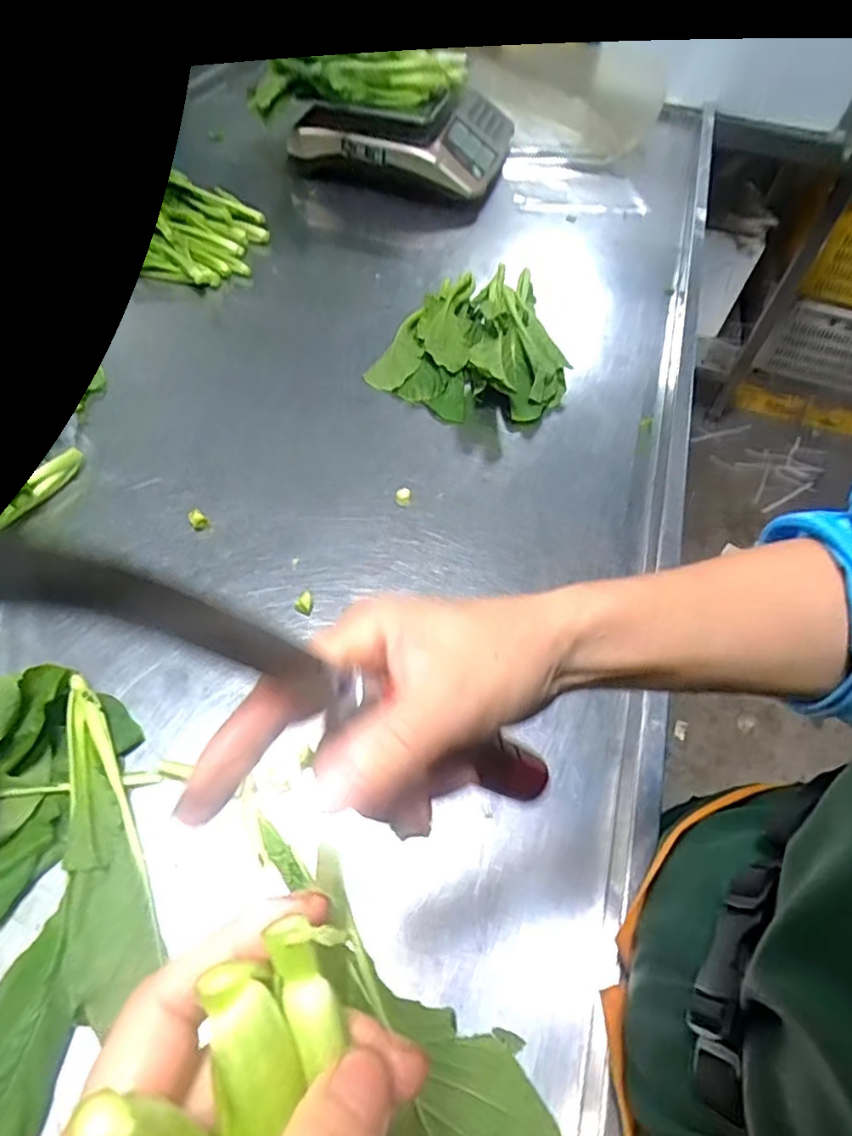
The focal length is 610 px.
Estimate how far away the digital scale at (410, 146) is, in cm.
112.2
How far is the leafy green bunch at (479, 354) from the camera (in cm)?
82.1
